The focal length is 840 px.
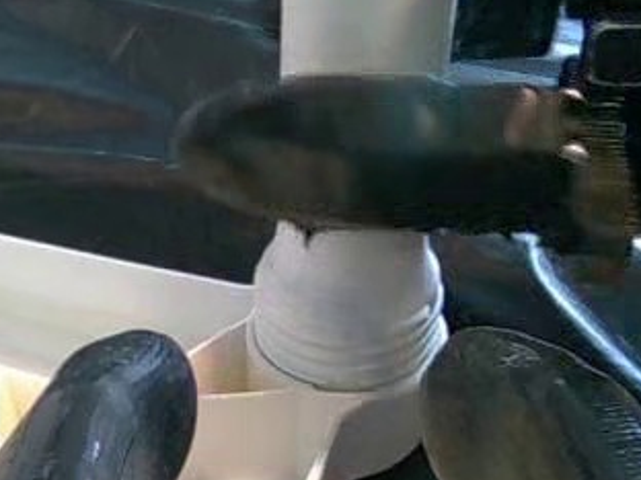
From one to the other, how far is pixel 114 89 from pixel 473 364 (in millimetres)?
323

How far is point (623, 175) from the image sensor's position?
15.2 centimetres

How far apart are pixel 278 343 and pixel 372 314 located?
0.025 metres

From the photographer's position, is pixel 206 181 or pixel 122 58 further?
pixel 122 58

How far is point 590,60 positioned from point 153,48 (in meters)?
0.310

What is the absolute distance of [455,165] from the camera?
15.1 cm

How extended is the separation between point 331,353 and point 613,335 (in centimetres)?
10.3

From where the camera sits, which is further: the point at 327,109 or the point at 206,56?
the point at 206,56

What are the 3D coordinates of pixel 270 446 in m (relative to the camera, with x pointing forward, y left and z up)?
(0.205, 0.012, -0.052)

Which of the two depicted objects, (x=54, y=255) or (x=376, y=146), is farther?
(x=54, y=255)

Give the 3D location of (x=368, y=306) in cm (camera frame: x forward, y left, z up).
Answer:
(19.8, -1.2, -1.6)

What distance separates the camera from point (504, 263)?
0.275 meters

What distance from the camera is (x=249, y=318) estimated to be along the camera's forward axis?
21.7cm

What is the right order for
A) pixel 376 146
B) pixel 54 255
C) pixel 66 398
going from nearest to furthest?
pixel 66 398 < pixel 376 146 < pixel 54 255

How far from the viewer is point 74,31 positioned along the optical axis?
1.457ft

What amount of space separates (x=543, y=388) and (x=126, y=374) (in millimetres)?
42

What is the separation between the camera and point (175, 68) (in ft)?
1.341

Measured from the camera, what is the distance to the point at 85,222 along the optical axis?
0.294 m

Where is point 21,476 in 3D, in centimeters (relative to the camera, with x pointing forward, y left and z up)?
(6.5, 2.5, -2.0)

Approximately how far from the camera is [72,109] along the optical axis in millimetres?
359

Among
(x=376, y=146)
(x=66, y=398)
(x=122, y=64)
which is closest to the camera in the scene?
(x=66, y=398)

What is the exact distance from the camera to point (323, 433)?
200mm
